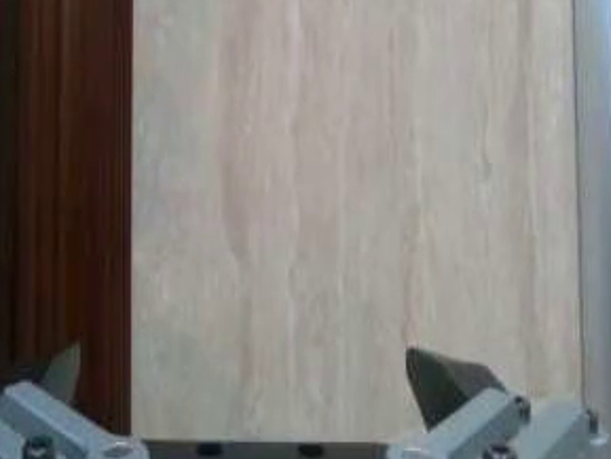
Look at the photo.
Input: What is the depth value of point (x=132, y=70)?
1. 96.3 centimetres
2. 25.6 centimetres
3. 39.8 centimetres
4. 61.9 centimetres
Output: 3.
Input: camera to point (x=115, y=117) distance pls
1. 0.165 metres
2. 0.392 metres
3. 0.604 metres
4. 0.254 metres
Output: 2.
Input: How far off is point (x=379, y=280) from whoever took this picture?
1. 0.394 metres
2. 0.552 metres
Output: 2.
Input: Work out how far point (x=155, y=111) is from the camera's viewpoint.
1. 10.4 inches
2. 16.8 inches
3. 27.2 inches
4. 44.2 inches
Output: 2.
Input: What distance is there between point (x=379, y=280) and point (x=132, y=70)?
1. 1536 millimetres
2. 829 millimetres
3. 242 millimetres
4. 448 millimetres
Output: 3.
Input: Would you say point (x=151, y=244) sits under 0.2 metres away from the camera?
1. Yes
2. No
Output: 2.
